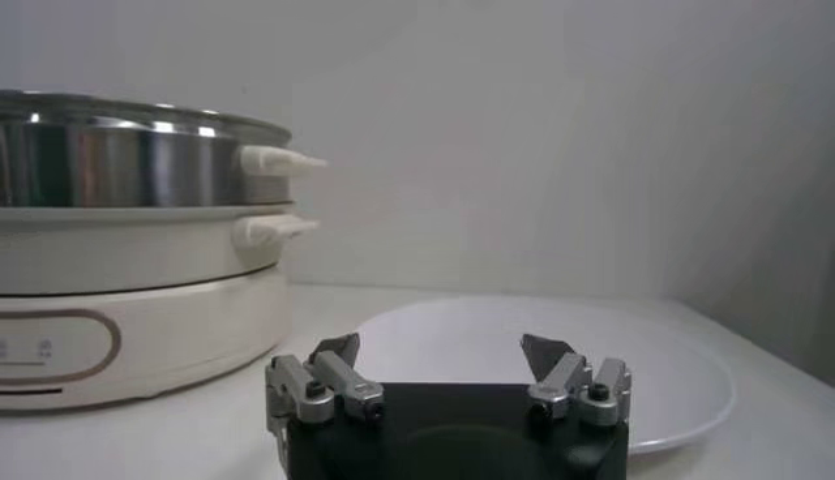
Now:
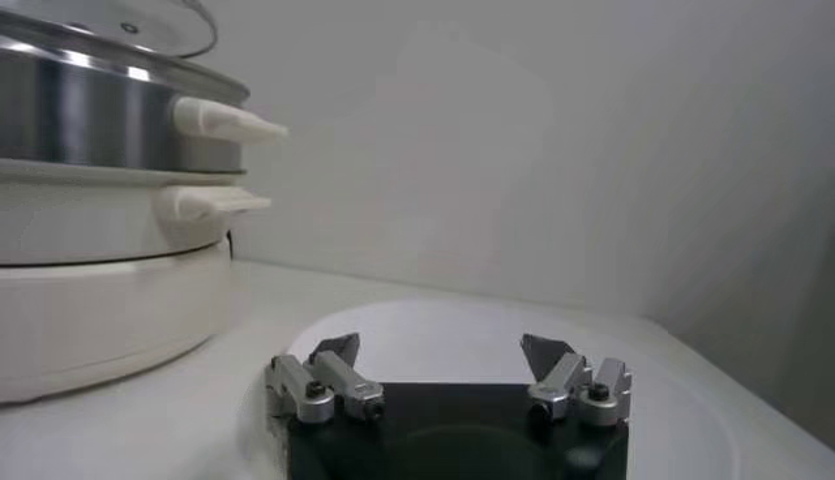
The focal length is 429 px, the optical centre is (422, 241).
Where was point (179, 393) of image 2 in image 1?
[261, 388]
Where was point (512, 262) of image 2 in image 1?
[539, 256]
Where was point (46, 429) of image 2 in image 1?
[167, 419]
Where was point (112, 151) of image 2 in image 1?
[192, 195]
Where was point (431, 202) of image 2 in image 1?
[457, 209]
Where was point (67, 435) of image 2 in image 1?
[183, 422]
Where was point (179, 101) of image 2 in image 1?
[244, 149]
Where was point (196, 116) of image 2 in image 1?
[257, 160]
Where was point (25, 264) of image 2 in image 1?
[140, 289]
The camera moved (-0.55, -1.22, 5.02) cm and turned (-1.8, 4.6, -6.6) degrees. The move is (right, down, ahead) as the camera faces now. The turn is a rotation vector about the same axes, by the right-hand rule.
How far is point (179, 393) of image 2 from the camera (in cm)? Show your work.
In image 1: (261, 388)
Lens distortion: small
Without the rotation = (261, 388) rotated by (1.8, -4.6, 6.6) degrees = (207, 356)
Parallax in y = 356 - 393 = -37 px
Pixels from centre = 356 - 241 = 115 px
Depth = (focal length * move down - pixels from centre * move ahead) / parallax = (429 * (-1.22) - 115 * 5.02) / (-37) = (-523.38 - 577.3) / (-37) = -1100.68 / (-37) = 29.7 cm
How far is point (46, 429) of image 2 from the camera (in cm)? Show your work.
In image 1: (167, 419)
Lens distortion: small
Without the rotation = (167, 419) rotated by (1.8, -4.6, 6.6) degrees = (102, 379)
Parallax in x = 102 - 46 = 56 px
Pixels from centre = 102 - 422 = -320 px
Depth = (focal length * move right - pixels from centre * move ahead) / parallax = (429 * (-0.55) - (-320) * 5.02) / 56 = (-235.95 - (-1606.4)) / 56 = 1370.45 / 56 = 24.5 cm
